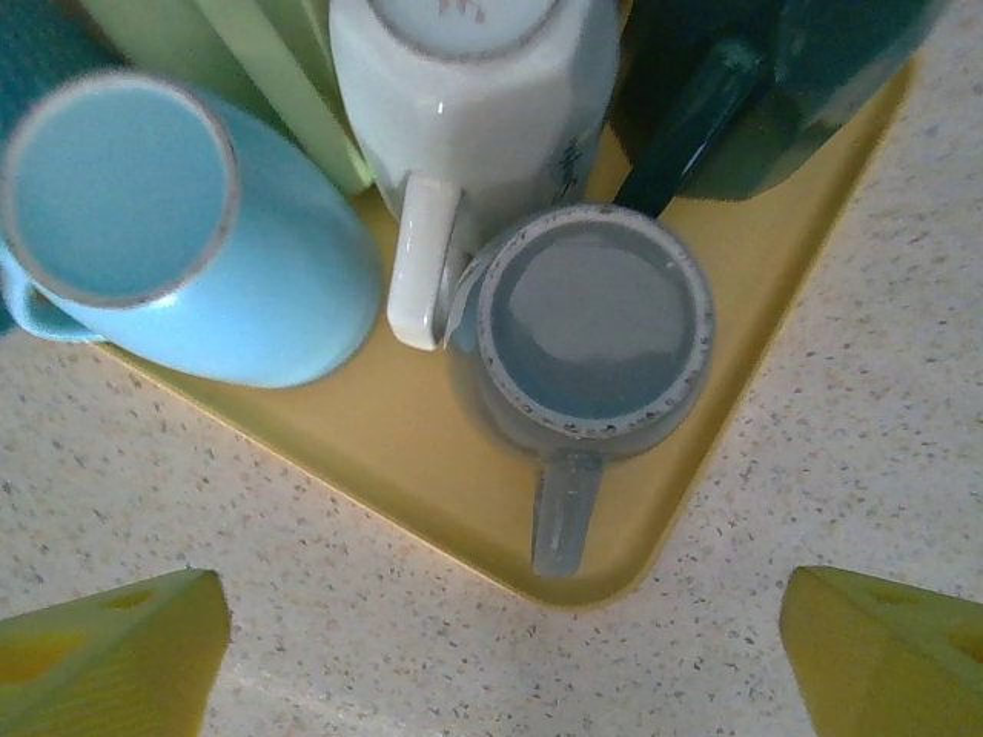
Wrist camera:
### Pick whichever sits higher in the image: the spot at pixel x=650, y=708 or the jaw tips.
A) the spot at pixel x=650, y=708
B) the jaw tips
B)

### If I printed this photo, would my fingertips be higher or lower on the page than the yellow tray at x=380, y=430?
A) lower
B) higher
A)

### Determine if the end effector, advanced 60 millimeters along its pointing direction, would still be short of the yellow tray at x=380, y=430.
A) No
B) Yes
B)

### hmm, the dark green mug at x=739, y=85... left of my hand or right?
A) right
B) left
A)

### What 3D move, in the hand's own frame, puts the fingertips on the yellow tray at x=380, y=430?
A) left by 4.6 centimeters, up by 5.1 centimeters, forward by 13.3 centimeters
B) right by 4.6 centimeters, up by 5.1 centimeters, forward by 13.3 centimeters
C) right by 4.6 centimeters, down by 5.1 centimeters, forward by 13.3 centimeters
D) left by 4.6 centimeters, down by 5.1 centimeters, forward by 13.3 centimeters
D)

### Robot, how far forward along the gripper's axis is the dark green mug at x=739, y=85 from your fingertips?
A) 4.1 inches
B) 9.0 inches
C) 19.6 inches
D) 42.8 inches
A)

